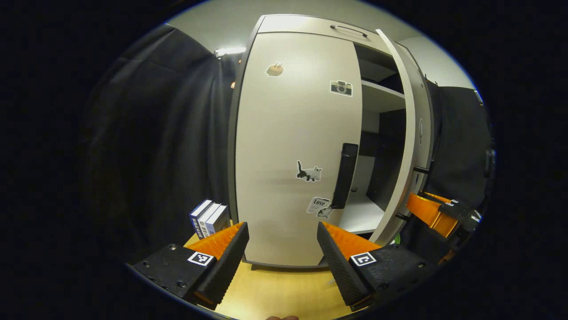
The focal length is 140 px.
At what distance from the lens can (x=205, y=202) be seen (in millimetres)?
539

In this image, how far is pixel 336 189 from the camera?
0.247 m

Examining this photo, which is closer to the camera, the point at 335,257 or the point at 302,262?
the point at 335,257

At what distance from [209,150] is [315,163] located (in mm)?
813

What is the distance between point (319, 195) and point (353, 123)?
0.186 m

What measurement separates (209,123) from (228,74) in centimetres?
44.5

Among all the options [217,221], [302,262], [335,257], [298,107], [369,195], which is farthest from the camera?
[369,195]

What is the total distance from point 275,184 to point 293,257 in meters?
0.301

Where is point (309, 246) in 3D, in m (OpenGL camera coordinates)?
(0.075, -0.276, -0.333)

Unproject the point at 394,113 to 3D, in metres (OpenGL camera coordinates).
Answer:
(0.425, 0.210, -0.385)

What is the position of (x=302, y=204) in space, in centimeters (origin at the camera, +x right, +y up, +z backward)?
(4.4, -10.7, -29.8)

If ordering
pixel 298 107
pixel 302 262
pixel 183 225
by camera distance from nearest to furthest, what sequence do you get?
pixel 298 107
pixel 302 262
pixel 183 225

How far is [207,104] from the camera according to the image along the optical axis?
0.799 m

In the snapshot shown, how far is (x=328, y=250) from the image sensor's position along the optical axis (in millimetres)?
96

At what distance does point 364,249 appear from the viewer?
74 mm

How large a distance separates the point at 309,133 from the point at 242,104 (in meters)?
0.151

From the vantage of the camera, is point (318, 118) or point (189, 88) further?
point (189, 88)

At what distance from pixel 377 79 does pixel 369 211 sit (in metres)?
0.627

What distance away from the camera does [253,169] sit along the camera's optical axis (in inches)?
11.26

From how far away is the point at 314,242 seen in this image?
0.327 meters

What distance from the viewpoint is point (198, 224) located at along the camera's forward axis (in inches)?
16.97

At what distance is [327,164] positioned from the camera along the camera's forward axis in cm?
27.2
